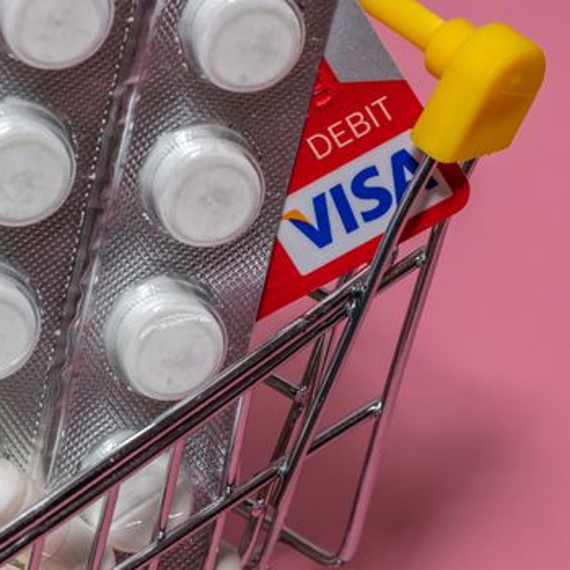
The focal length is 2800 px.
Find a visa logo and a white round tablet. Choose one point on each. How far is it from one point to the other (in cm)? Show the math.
Visa logo: at (352, 204), depth: about 27.6 cm
White round tablet: at (202, 186), depth: about 26.7 cm
Offset across the image: about 1.5 cm
Depth offset = 27.6 - 26.7 = 0.9 cm
Total distance = sqrt(offset across the image^2 + depth offset^2) = sqrt(1.5^2 + 0.9^2) = 1.7 cm
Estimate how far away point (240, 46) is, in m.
0.263
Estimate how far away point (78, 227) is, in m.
0.273
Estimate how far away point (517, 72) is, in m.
0.261
